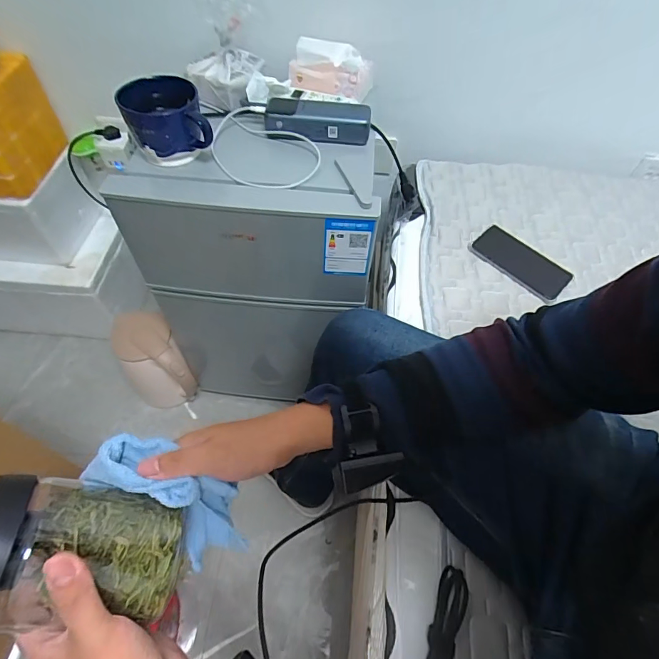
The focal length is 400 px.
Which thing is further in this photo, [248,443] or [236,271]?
[236,271]

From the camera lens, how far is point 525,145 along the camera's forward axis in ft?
3.01

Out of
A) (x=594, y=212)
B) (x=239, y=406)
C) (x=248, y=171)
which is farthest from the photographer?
(x=239, y=406)

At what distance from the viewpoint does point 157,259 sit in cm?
64.1

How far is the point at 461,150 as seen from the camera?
2.999 feet

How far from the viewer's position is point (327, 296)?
68.7 cm

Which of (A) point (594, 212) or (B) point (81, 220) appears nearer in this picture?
(A) point (594, 212)

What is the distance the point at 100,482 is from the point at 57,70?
1.03 metres

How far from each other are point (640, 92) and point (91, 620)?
3.830 feet

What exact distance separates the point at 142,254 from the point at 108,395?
0.55 m

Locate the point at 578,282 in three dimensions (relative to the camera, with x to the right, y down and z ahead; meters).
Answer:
(0.422, -0.080, 0.685)

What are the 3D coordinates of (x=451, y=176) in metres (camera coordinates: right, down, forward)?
(0.244, -0.306, 0.811)

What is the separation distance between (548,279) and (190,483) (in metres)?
0.62

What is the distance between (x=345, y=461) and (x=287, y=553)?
64.3 cm

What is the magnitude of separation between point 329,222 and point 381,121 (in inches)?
16.58

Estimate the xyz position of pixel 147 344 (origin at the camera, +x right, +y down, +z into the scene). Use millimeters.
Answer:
(-393, 32, 873)

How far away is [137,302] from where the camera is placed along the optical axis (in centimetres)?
109.2

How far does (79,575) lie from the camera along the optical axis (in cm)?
26.8

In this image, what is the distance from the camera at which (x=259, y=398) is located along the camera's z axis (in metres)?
1.05

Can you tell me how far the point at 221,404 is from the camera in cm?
105.9

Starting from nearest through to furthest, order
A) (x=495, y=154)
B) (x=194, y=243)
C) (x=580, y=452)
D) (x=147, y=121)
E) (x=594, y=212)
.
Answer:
(x=580, y=452)
(x=147, y=121)
(x=194, y=243)
(x=594, y=212)
(x=495, y=154)

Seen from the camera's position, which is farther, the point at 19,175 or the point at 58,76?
the point at 58,76

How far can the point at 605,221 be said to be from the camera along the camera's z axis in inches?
30.04
